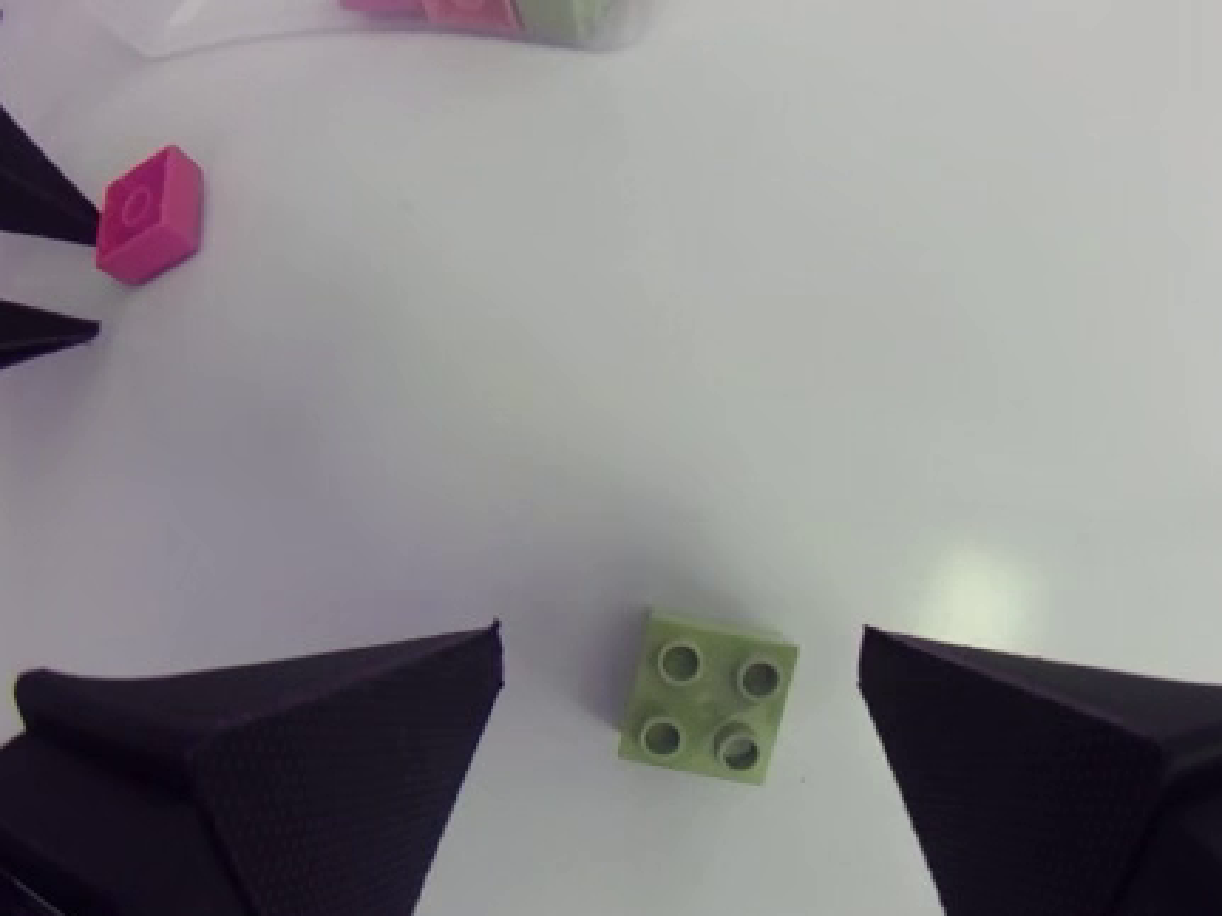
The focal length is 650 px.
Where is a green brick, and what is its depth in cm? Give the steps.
Location: (724, 718)
Endpoints: (637, 684), (781, 715)
Apparent span = sqrt((781 - 637)**2 + (715 - 684)**2) = 147 px
Physical span ~ 3.1 cm
Distance = focal length * physical span / apparent span = 650 * 3.1 / 147 = 13.7 cm
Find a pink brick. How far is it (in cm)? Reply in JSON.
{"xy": [163, 239], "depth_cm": 13.4}
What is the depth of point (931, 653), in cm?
9.0
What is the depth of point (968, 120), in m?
0.16
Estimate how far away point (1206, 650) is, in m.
0.15
